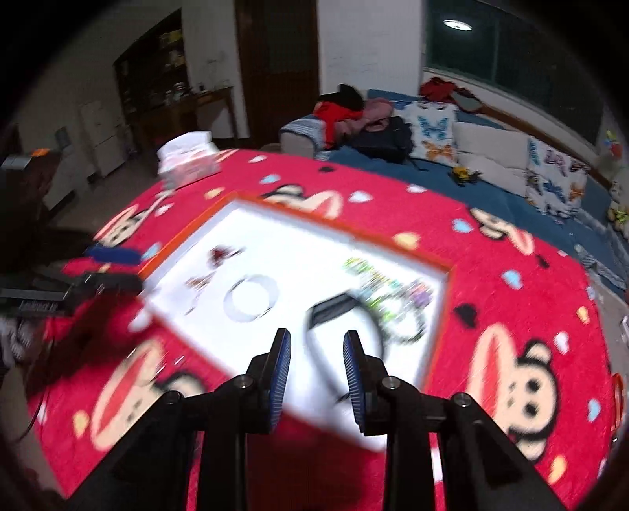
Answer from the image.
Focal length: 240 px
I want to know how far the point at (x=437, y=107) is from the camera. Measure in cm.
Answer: 115.8
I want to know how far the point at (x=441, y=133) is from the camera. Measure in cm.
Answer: 122.4
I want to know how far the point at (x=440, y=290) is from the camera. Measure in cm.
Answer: 23.6
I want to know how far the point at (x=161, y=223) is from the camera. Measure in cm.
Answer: 33.9
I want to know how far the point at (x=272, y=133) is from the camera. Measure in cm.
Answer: 221.4
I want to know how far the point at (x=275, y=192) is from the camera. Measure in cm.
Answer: 37.5
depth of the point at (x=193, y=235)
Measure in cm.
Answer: 28.1
